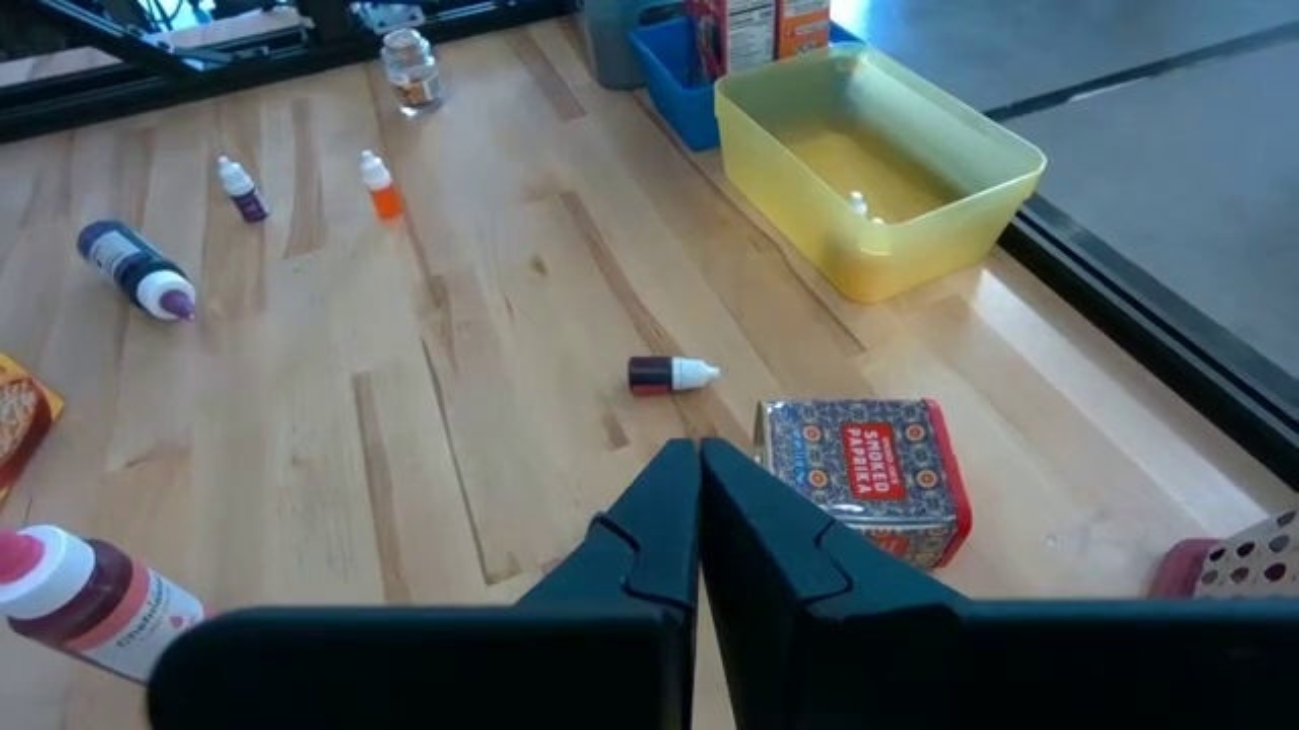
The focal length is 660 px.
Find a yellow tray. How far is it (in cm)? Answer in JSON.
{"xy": [841, 128], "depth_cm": 50.4}
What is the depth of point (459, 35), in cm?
66.1
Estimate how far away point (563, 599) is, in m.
0.06
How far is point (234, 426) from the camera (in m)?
0.37
